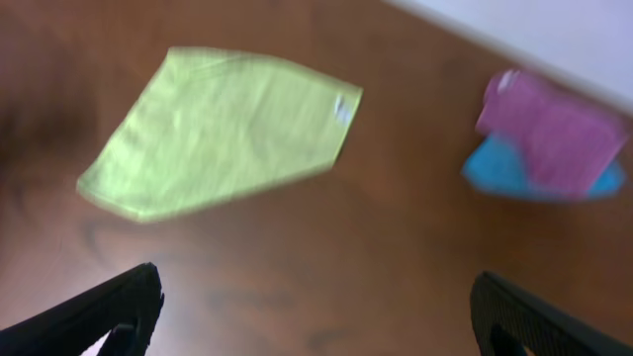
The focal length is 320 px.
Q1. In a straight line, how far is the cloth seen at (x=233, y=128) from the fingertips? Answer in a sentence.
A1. The cloth seen at (x=233, y=128) lies roughly 41.4 cm from the fingertips.

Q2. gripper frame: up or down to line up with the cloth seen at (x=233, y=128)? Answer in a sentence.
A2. For pointing at the cloth seen at (x=233, y=128), the required vertical shift in the tool frame is down.

